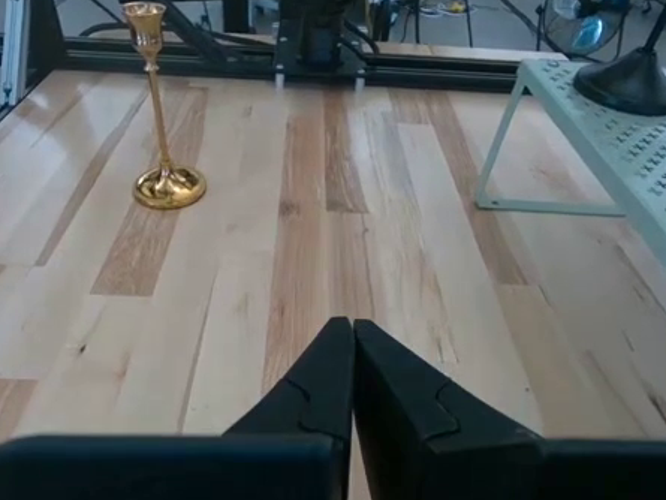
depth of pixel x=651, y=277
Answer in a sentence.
The estimated depth of pixel x=651, y=277 from the camera is 41.8 centimeters.

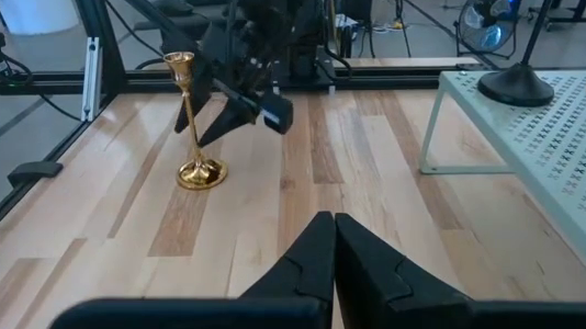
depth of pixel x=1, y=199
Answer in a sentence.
The estimated depth of pixel x=1, y=199 from the camera is 44.6 centimeters.

